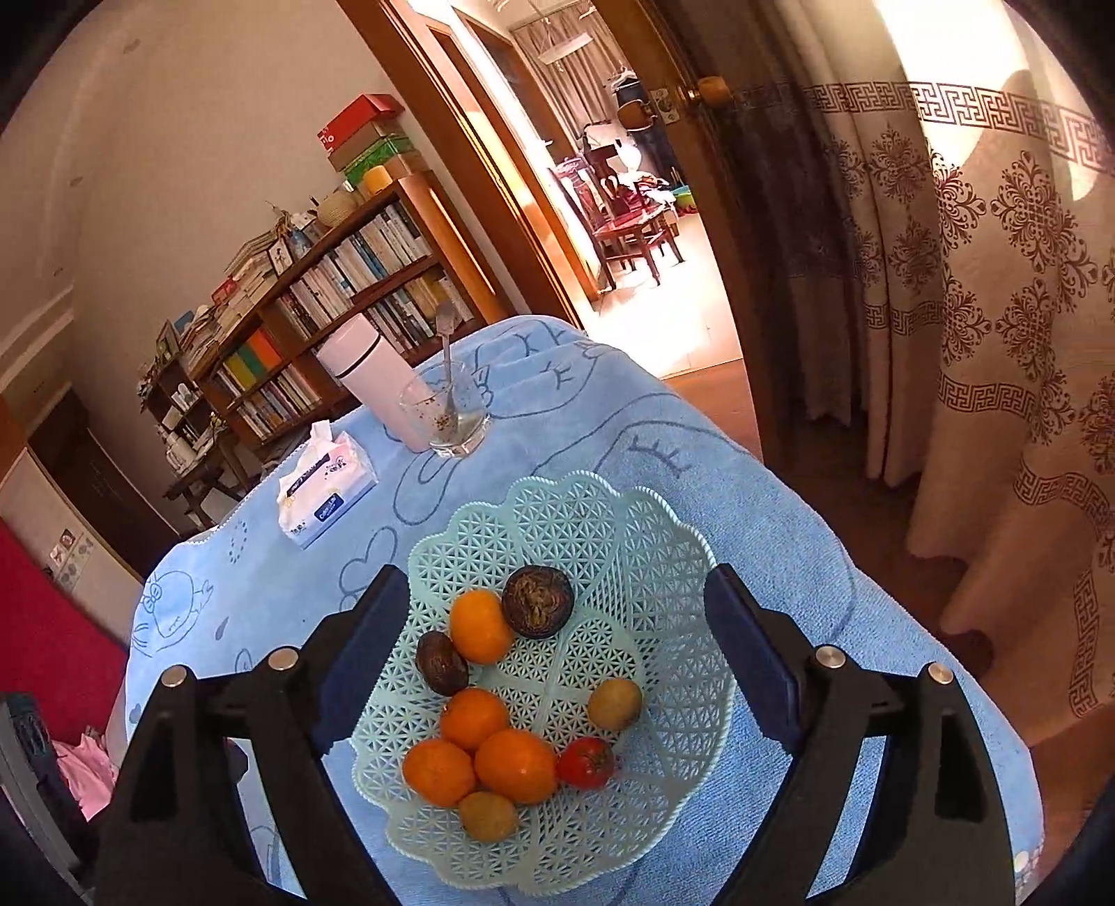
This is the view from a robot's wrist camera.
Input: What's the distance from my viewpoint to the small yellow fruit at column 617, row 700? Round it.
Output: 17 centimetres
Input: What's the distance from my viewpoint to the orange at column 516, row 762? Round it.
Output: 16 centimetres
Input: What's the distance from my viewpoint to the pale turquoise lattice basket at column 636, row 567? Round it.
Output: 21 centimetres
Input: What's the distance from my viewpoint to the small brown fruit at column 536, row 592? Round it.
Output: 22 centimetres
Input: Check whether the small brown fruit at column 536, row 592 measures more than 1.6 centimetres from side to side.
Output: yes
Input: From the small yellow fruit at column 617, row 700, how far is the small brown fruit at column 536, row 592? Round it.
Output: 7 centimetres
